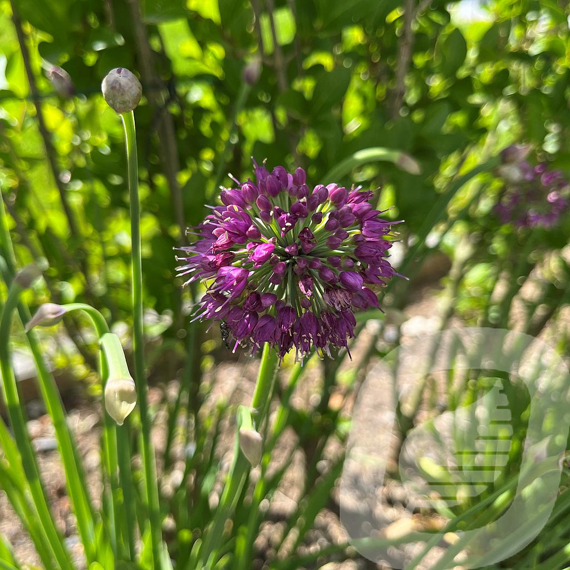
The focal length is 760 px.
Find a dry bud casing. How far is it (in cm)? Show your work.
Position in the image: (121, 90)
Endpoints: (113, 69), (129, 111)
Size in pixels = sqrt((129 - 113)^2 + (111 - 69)^2) = 45 px
Physical size: about 1.1 cm
Depth = focal length * physical size / size in pixels = 760 * 1.1 / 45 = 18.6 cm
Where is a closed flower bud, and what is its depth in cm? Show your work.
Position in the image: (120, 398)
Endpoints: (118, 424), (121, 378)
Size in pixels = sqrt((121 - 118)^2 + (424 - 378)^2) = 46 px
Physical size: about 1.2 cm
Depth = focal length * physical size / size in pixels = 760 * 1.2 / 46 = 19.8 cm
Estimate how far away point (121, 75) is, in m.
0.194
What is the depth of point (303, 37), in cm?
28.6
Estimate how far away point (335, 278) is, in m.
0.210
